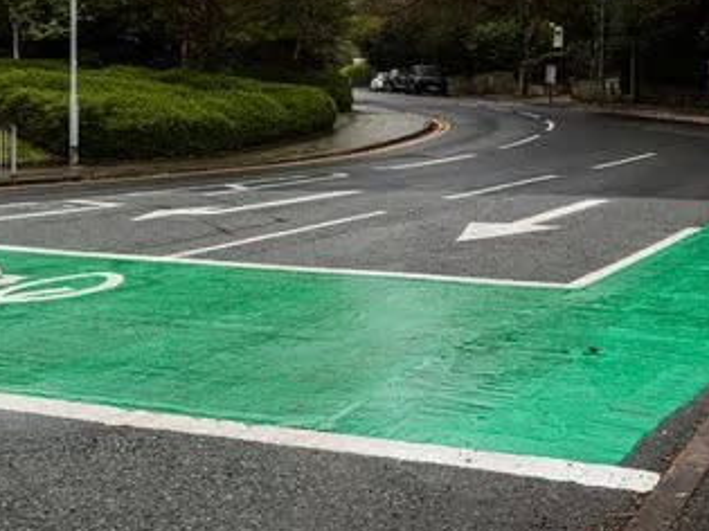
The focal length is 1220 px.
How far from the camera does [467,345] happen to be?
27.0ft

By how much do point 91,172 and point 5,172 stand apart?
1.98 metres

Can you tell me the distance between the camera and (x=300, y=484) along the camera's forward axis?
5262 mm

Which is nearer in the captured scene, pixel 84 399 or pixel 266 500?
pixel 266 500

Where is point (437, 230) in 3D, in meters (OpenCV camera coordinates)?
(0.96, -0.42, 14.82)

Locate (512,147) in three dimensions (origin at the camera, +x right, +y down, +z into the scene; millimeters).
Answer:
(4052, -3126, 32998)

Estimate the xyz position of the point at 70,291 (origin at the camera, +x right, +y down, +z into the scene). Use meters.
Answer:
(-2.33, 0.22, 9.88)

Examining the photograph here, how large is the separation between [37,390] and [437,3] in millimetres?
65631

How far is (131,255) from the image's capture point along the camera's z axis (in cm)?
1216

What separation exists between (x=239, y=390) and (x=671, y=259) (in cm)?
705

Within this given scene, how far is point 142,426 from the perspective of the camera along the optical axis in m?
6.07

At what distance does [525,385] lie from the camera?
719cm

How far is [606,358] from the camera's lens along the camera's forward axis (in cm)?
798

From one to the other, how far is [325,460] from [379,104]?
51.8m

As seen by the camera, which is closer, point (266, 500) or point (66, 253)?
point (266, 500)

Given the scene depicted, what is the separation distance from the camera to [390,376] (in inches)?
287

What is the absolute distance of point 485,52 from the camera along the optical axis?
79.1m

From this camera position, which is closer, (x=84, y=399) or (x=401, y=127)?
(x=84, y=399)

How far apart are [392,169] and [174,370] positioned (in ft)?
62.2

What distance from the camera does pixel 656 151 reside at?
31.2 meters

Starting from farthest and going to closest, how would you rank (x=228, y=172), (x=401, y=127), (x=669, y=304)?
1. (x=401, y=127)
2. (x=228, y=172)
3. (x=669, y=304)

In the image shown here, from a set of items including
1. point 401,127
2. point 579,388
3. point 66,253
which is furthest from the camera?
point 401,127

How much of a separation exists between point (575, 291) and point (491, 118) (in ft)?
127
